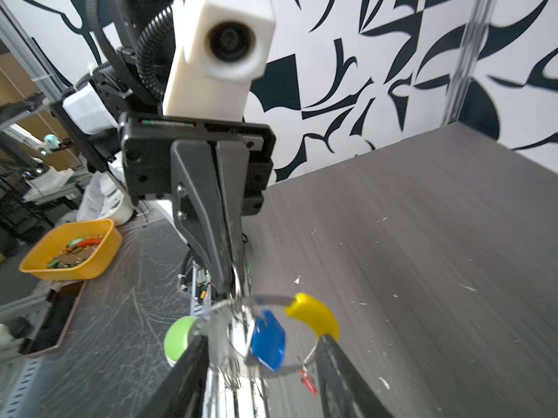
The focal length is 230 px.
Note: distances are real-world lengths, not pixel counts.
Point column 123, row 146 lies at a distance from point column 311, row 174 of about 62.9cm.
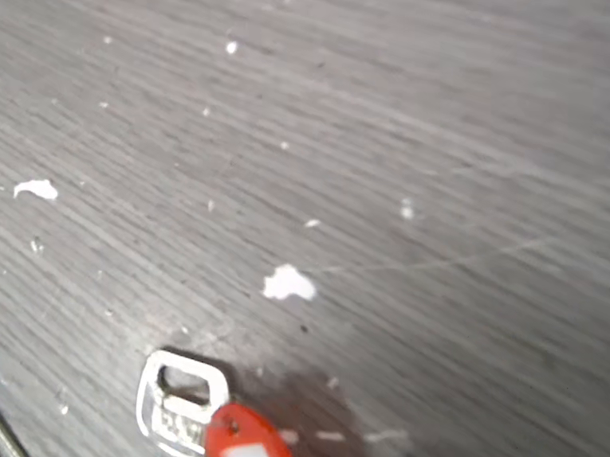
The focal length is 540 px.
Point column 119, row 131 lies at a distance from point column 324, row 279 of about 6.1cm.
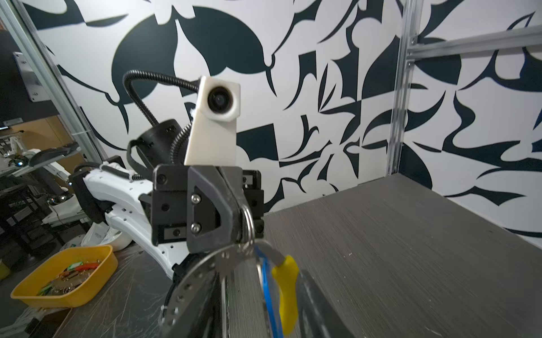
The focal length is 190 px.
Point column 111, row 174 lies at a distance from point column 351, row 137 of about 74.6cm.
